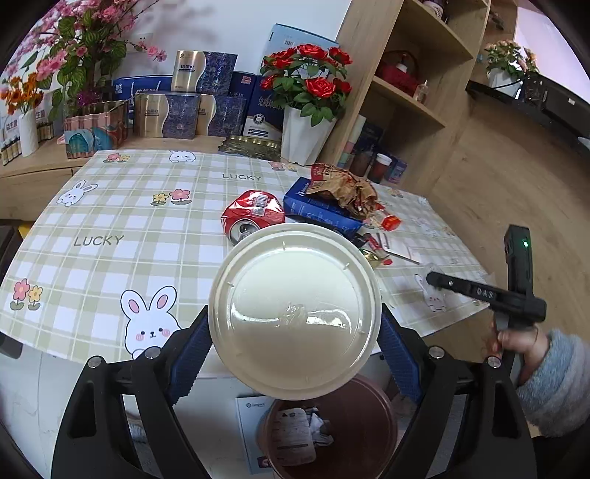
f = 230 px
Q1. Pixel (185, 225) is how far from the camera?
A1. Looking through the camera, pixel (185, 225) is about 333 mm away.

Q2. For this image, determine the depth of pixel (166, 252).
A2. Pixel (166, 252) sits 282 mm from the camera.

Q3. Point to a round cream plastic lid, then give the depth in millimetres. Write "None" for anything that's not in the picture.
A3. (295, 309), 121 mm

Q4. Locate a brown trash bin and estimate the distance from the camera (millimetres). Write "None" for anything that's not in the picture.
A4. (331, 427), 445 mm

